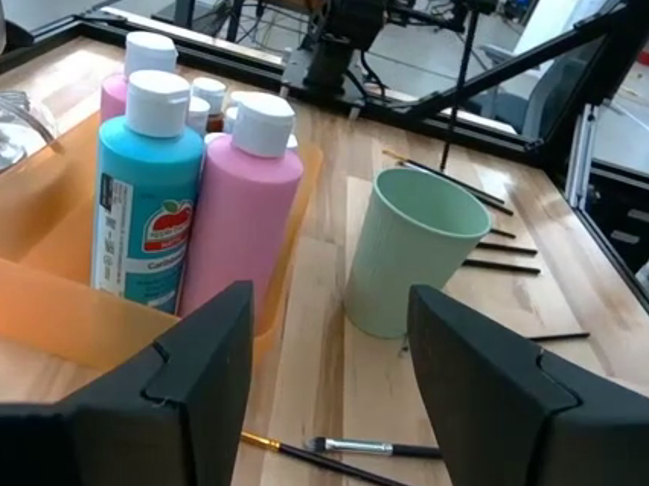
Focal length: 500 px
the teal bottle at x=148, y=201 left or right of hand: left
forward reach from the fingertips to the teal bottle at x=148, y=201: 12 cm
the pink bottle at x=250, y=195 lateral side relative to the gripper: left
